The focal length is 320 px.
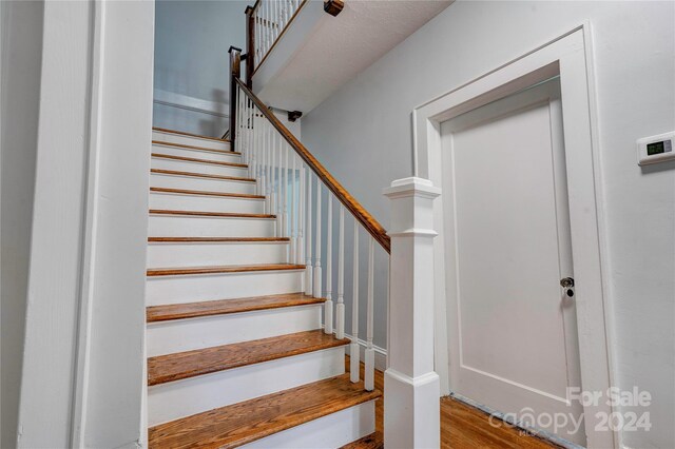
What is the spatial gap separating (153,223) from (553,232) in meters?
2.28

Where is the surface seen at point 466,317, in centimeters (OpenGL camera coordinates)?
(84, -60, -207)

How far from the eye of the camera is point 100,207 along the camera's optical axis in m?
0.46

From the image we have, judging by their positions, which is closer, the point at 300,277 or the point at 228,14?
the point at 300,277

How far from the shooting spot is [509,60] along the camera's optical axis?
5.78ft

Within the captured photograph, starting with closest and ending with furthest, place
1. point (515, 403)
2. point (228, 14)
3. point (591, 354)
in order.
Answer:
1. point (591, 354)
2. point (515, 403)
3. point (228, 14)

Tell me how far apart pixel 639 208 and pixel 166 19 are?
5323 mm

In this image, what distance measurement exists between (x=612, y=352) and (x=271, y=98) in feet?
11.0

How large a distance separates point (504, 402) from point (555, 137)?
1.50 metres

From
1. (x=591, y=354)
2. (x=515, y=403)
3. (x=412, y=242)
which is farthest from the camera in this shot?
(x=515, y=403)

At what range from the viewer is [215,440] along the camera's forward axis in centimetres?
114

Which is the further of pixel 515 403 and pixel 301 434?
pixel 515 403

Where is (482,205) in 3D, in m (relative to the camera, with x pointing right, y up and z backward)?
(0.91, 0.12, -2.02)

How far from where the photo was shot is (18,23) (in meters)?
0.43

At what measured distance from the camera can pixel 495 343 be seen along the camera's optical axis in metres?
1.91

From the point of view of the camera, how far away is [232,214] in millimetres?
2277

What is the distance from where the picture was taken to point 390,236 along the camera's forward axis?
1.30m

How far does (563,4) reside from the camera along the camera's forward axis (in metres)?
1.58

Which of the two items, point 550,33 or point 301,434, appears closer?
point 301,434

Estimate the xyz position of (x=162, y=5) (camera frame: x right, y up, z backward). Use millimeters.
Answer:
(-2335, 2928, -4285)

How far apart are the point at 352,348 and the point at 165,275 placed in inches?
40.6

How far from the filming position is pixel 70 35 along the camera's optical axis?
1.42ft

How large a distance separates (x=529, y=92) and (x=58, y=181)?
2132 millimetres
